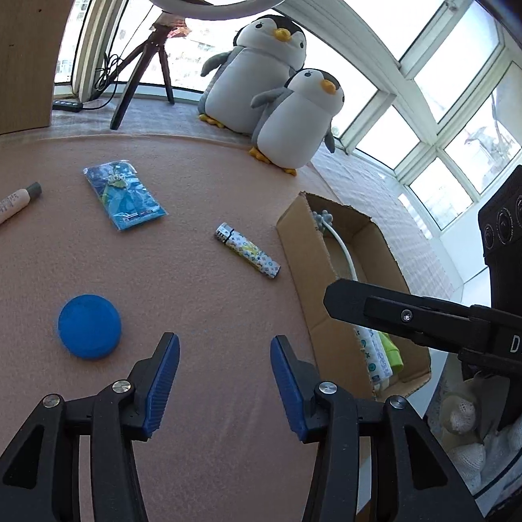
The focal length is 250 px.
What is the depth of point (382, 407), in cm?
6.5
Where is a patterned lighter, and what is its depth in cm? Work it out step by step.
Pixel: (227, 234)
Endpoints: (218, 228), (277, 273)
Span in the image = √((277 - 218)² + (273 - 228)²) = 74 px
Actual span ≈ 8.1 cm
Distance from the camera = focal length × actual span / span in the image = 250 × 8.1 / 74 = 27.4 cm
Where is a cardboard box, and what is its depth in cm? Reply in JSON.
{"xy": [316, 258], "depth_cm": 24.5}
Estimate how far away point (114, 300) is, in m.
0.189
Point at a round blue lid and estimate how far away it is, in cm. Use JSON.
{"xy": [88, 321], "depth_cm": 15.8}
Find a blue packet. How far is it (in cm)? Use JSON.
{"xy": [128, 203], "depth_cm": 23.8}
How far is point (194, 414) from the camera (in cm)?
16.7
